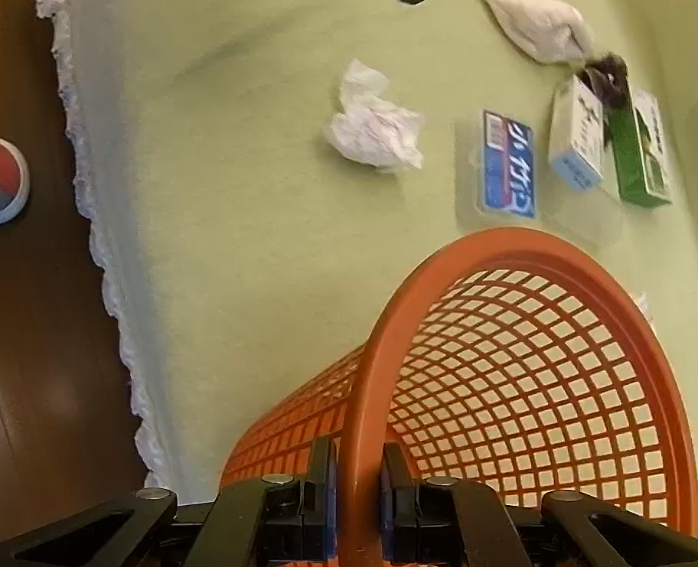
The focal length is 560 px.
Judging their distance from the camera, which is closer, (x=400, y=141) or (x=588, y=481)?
(x=588, y=481)

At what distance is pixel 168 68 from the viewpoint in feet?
1.070

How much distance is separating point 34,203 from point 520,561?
753 mm

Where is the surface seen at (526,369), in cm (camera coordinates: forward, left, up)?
(22.2, -7.2, -3.5)

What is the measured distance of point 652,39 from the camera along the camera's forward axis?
0.553 meters

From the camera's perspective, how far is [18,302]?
0.634m

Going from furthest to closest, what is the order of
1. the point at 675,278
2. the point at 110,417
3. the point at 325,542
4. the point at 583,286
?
1. the point at 110,417
2. the point at 675,278
3. the point at 583,286
4. the point at 325,542

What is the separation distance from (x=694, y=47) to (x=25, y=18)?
904 mm

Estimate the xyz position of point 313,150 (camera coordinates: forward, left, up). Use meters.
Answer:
(0.351, 0.022, 0.084)

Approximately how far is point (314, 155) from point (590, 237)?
230 mm

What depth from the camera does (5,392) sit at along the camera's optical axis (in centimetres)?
60.6

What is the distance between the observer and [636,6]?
1.815ft

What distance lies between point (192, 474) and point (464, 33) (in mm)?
383

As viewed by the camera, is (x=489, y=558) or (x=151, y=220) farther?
(x=151, y=220)

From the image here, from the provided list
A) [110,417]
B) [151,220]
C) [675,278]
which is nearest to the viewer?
[151,220]

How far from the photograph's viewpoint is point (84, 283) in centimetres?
67.4

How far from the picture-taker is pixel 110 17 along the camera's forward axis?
0.327m

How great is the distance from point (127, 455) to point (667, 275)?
0.648m

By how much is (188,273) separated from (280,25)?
0.586 feet

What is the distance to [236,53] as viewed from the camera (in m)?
0.341

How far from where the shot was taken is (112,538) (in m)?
0.069

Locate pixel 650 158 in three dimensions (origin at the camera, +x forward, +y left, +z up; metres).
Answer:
(0.465, -0.278, 0.118)

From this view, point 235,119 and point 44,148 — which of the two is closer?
point 235,119
